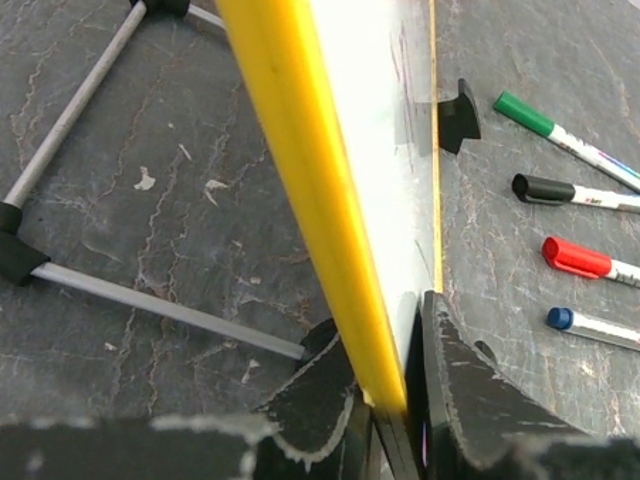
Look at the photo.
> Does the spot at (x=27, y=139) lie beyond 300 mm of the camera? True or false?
False
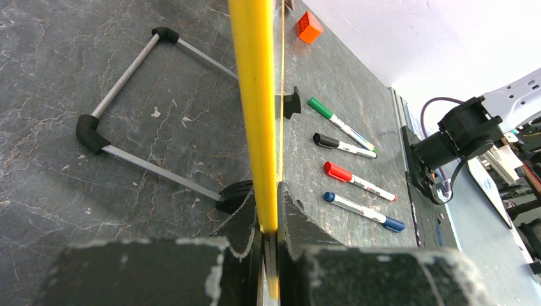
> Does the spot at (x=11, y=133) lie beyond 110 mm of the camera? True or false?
True
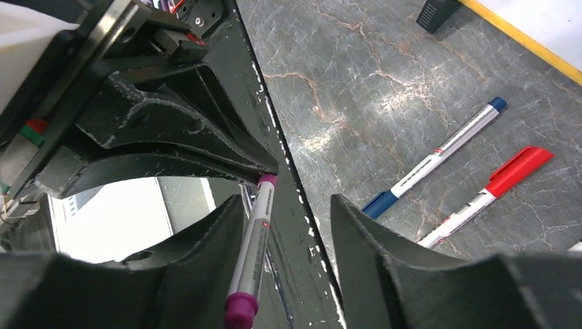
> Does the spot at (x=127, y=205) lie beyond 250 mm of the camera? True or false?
True
